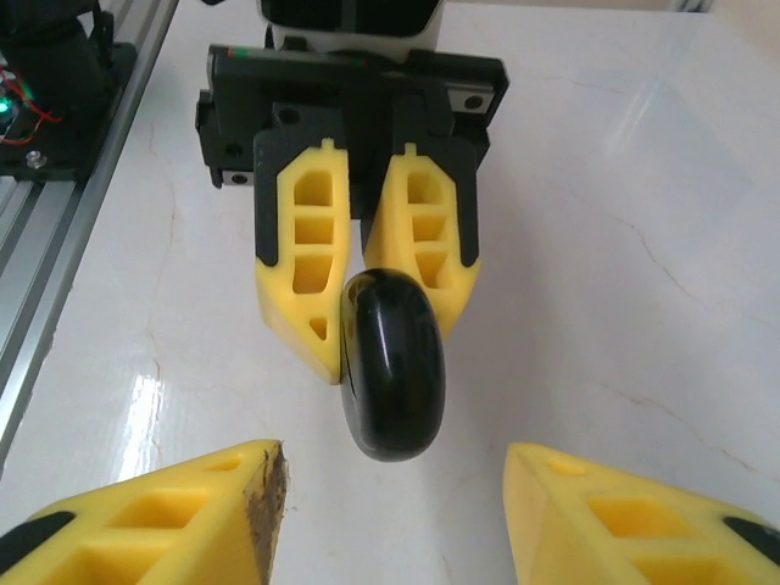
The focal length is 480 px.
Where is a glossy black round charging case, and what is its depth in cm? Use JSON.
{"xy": [393, 367], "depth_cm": 10.7}
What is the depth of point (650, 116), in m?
0.483
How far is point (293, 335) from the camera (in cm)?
13.1
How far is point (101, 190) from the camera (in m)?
0.363
